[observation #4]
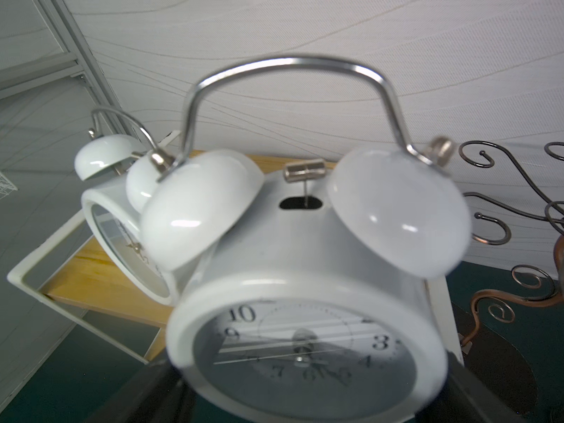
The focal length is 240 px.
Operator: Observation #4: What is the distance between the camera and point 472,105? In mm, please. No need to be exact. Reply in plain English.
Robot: Looking through the camera, point 472,105 is about 335 mm away.
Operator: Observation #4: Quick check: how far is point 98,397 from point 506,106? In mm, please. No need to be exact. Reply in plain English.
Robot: distance from point 98,397 to point 506,106 is roughly 797 mm
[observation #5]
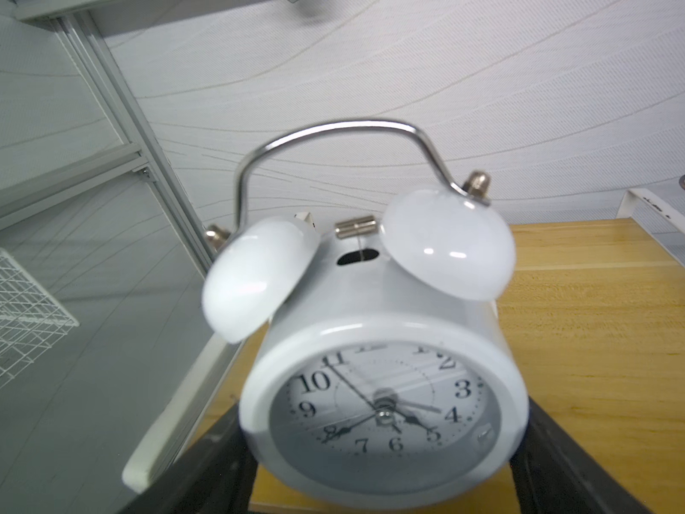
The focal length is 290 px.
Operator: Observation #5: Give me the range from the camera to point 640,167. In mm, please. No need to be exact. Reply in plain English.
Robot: Point 640,167 sits 321 mm from the camera.
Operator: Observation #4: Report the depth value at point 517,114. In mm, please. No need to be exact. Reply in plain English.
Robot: Point 517,114 has a depth from the camera of 322 mm.
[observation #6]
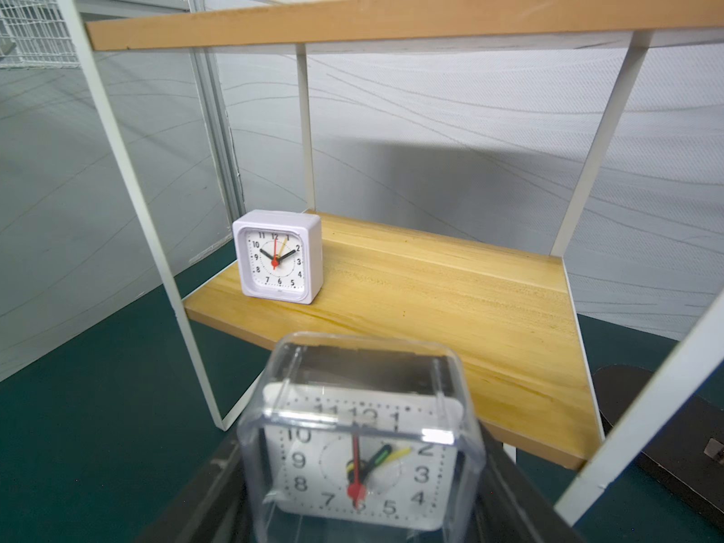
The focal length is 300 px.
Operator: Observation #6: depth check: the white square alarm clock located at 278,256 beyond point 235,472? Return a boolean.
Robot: True
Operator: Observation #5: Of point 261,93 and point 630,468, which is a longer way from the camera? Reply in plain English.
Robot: Given point 261,93 and point 630,468, the farther one from the lens is point 261,93.
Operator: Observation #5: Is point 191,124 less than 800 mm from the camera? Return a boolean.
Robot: True
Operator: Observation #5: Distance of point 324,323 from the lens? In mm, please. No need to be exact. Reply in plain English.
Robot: From the lens, point 324,323 is about 68 mm away.
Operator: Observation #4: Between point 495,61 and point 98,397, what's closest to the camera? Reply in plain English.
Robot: Measured from the camera, the closer of point 495,61 and point 98,397 is point 495,61.
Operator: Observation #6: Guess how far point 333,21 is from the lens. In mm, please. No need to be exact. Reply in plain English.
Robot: In camera coordinates, point 333,21 has a depth of 110 mm.
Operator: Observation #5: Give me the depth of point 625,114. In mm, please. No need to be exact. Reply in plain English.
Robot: The image puts point 625,114 at a depth of 298 mm.
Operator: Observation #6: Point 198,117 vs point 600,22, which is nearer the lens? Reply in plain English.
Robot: Point 198,117 and point 600,22 differ in depth, and the closer of them is point 600,22.
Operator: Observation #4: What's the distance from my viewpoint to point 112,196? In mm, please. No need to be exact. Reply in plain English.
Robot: Along the camera's viewing axis, point 112,196 is 123 mm out.
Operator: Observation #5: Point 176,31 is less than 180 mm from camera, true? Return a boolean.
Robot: False
